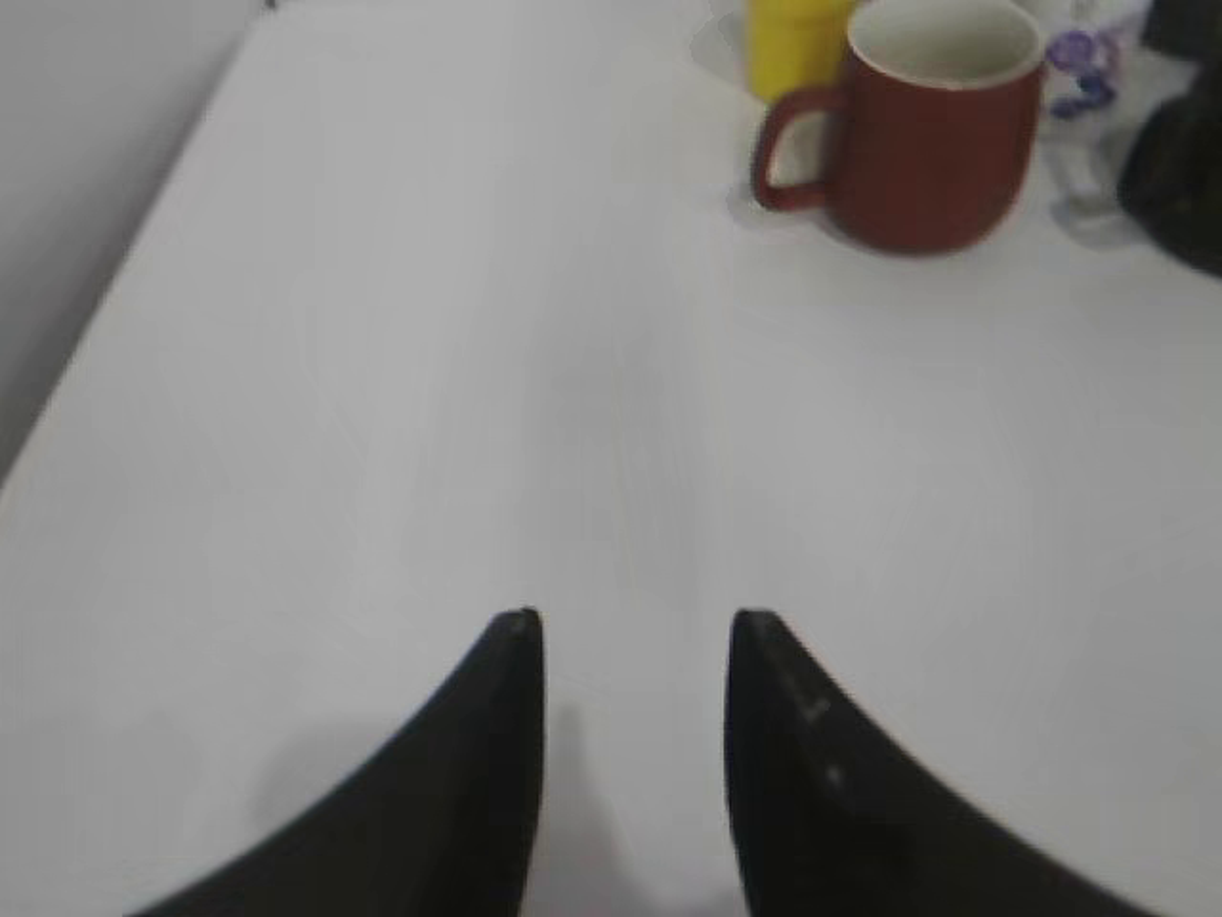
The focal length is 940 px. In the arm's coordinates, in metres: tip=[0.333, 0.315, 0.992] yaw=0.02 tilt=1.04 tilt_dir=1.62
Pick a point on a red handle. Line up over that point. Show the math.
Red handle: pixel (804, 195)
Going straight down, the gripper lands: below the image
Offset right in the image ≈ 0.076 m
Offset up in the image ≈ 0.304 m
Image right, in the arm's axes = (cos(yaw), sin(yaw)) = (cos(0.02), sin(0.02)) = (1.000, 0.020)
Image up, in the arm's axes = (-sin(yaw), cos(yaw)) = (-0.020, 1.000)
Move = offset right * image right + offset up * image up = 0.076 * (1.000, 0.020) + 0.304 * (-0.020, 1.000) = (0.070, 0.306) m
Goal = tip + move = (0.333, 0.315) + (0.070, 0.306) = (0.403, 0.621) m
Length of the move = sqrt(0.070^2 + 0.306^2) = 0.314 m
Lined up before moving (within 0.02 m)? 0.314 >= 0.02, so no
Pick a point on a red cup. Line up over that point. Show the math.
Red cup: pixel (936, 104)
Going straight down, the gripper lands: below the image
Offset right in the image ≈ 0.115 m
Offset up in the image ≈ 0.275 m
Image right, in the arm's axes = (cos(yaw), sin(yaw)) = (cos(0.02), sin(0.02)) = (1.000, 0.020)
Image up, in the arm's axes = (-sin(yaw), cos(yaw)) = (-0.020, 1.000)
Move = offset right * image right + offset up * image up = 0.115 * (1.000, 0.020) + 0.275 * (-0.020, 1.000) = (0.110, 0.277) m
Goal = tip + move = (0.333, 0.315) + (0.110, 0.277) = (0.443, 0.592) m
Length of the move = sqrt(0.110^2 + 0.277^2) = 0.298 m
Lined up before moving (within 0.02 m)? 0.298 >= 0.02, so no
